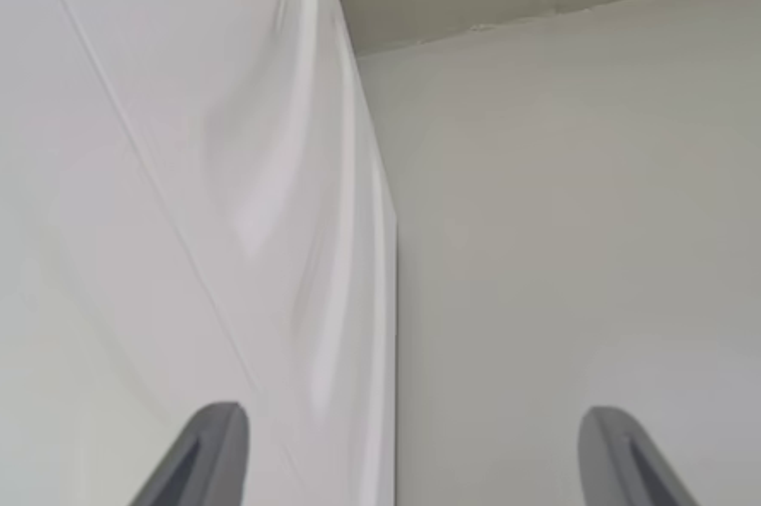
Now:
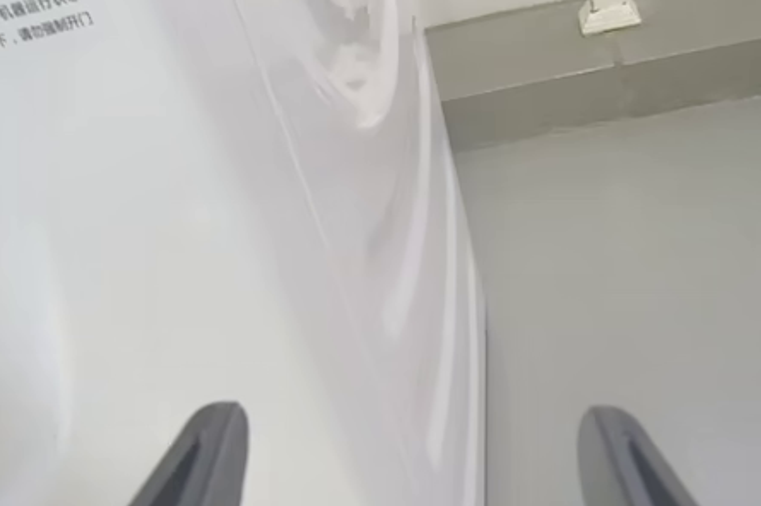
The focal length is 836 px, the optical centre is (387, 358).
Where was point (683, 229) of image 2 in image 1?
[613, 134]
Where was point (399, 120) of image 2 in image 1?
out of view
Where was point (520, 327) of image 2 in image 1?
[435, 246]
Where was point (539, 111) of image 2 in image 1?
[454, 6]
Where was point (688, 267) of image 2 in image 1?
[619, 175]
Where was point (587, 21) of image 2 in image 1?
out of view
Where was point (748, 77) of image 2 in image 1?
out of view
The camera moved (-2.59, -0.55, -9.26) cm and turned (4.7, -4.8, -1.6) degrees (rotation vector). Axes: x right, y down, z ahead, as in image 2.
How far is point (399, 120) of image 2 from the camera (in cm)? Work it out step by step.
Same point in image 1: out of view, so can't triangulate
Depth: about 50.9 cm
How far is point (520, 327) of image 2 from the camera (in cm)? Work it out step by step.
Same point in image 1: (435, 246)
Lens distortion: small
Corrected for the turn = (435, 246) rotated by (-4.7, 4.8, 1.6) degrees = (507, 317)
Parallax in x = 507 - 520 = -13 px
Pixels from centre = 507 - 387 = 120 px
Depth = (focal length * move right - pixels from centre * move ahead) / parallax = (836 * (-2.59) - 120 * (-9.26)) / (-13) = (-2165.24 - (-1111.2)) / (-13) = -1054.04 / (-13) = 81.1 cm
